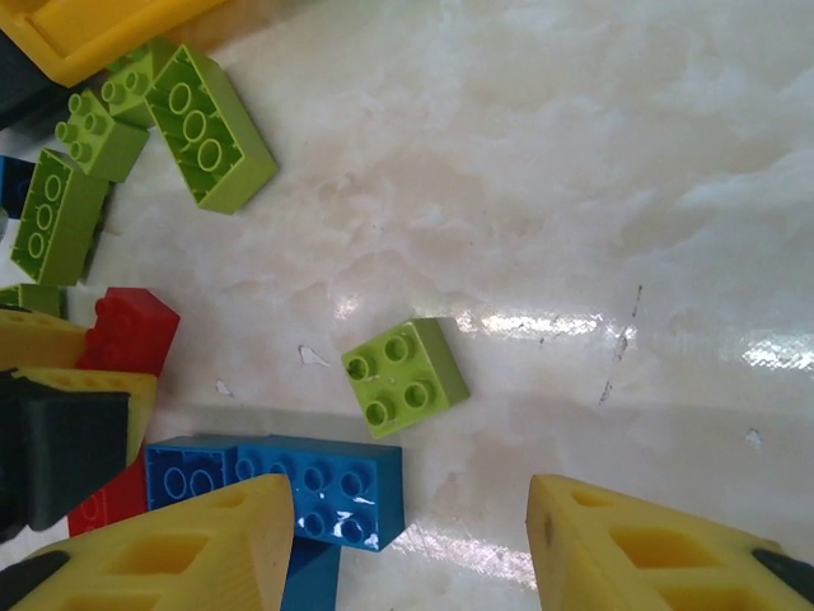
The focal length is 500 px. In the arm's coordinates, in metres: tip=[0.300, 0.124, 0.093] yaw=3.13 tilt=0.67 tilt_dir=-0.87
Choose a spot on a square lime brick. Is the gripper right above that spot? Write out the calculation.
Square lime brick: pixel (405, 378)
Where the gripper would land: (524, 425)
Offset right in the image ≈ -0.034 m
Offset up in the image ≈ 0.017 m
Image right, in the arm's axes = (cos(yaw), sin(yaw)) = (cos(3.13), sin(3.13)) = (-1.000, 0.012)
Image up, in the arm's axes = (-sin(yaw), cos(yaw)) = (-0.012, -1.000)
Move = offset right * image right + offset up * image up = -0.034 * (-1.000, 0.012) + 0.017 * (-0.012, -1.000) = (0.034, -0.017) m
Goal = tip + move = (0.300, 0.124) + (0.034, -0.017) = (0.334, 0.107) m
Distance to move = sqrt(0.034^2 + (-0.017)^2) = 0.038 m
Lined up (within 0.02 m)? 0.038 >= 0.02, so no
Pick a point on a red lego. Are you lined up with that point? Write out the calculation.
Red lego: pixel (131, 336)
Where the gripper would land: (524, 425)
Offset right in the image ≈ -0.173 m
Offset up in the image ≈ 0.031 m
Image right, in the arm's axes = (cos(yaw), sin(yaw)) = (cos(3.13), sin(3.13)) = (-1.000, 0.012)
Image up, in the arm's axes = (-sin(yaw), cos(yaw)) = (-0.012, -1.000)
Move = offset right * image right + offset up * image up = -0.173 * (-1.000, 0.012) + 0.031 * (-0.012, -1.000) = (0.173, -0.033) m
Goal = tip + move = (0.300, 0.124) + (0.173, -0.033) = (0.473, 0.091) m
Distance to move = sqrt(0.173^2 + (-0.033)^2) = 0.176 m
Lined up (within 0.02 m)? 0.176 >= 0.02, so no
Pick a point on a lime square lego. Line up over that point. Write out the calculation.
Lime square lego: pixel (106, 145)
Where the gripper would land: (524, 425)
Offset right in the image ≈ -0.193 m
Offset up in the image ≈ 0.123 m
Image right, in the arm's axes = (cos(yaw), sin(yaw)) = (cos(3.13), sin(3.13)) = (-1.000, 0.012)
Image up, in the arm's axes = (-sin(yaw), cos(yaw)) = (-0.012, -1.000)
Move = offset right * image right + offset up * image up = -0.193 * (-1.000, 0.012) + 0.123 * (-0.012, -1.000) = (0.192, -0.125) m
Goal = tip + move = (0.300, 0.124) + (0.192, -0.125) = (0.492, -0.001) m
Distance to move = sqrt(0.192^2 + (-0.125)^2) = 0.229 m
Lined up before moving (within 0.02 m)? 0.229 >= 0.02, so no
